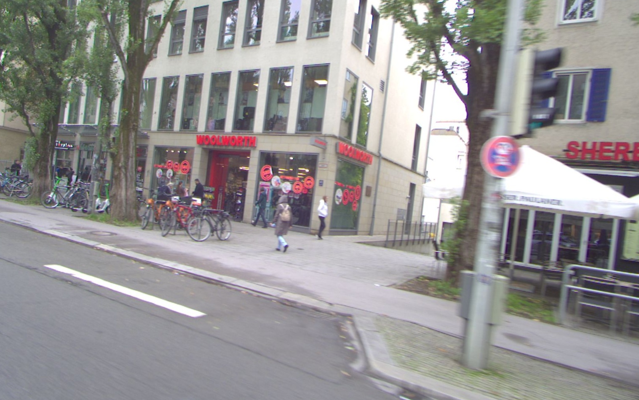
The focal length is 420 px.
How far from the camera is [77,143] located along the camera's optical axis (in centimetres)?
2730

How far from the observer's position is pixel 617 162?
515 inches

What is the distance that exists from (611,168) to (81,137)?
94.1 ft

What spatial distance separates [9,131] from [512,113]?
136 feet

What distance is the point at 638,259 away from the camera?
1281 centimetres

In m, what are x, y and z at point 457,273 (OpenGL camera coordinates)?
(2.86, -1.46, -8.83)

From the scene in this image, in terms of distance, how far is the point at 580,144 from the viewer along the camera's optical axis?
12.8 meters

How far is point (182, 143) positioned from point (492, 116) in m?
20.4

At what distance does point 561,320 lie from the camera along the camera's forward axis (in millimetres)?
7232

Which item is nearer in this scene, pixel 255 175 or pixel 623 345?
pixel 623 345

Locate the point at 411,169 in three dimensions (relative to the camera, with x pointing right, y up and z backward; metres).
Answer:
(6.06, 1.93, -28.13)

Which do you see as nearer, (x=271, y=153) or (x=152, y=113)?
(x=271, y=153)

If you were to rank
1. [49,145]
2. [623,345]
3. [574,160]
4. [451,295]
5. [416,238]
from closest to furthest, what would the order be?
1. [623,345]
2. [451,295]
3. [574,160]
4. [49,145]
5. [416,238]

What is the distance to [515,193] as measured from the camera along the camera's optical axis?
910 cm

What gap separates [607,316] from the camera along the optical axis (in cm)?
803

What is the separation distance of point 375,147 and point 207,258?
14870 millimetres

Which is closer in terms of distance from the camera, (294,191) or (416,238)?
(294,191)

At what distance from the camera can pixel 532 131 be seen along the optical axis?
436 centimetres

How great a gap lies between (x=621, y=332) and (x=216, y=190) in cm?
1900

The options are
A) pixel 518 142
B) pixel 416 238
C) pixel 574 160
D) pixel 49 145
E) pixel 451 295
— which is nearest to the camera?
pixel 518 142

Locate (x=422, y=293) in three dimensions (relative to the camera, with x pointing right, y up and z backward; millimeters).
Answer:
(2030, -1789, -8395)

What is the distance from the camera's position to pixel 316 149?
18354mm

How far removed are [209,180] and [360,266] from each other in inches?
545
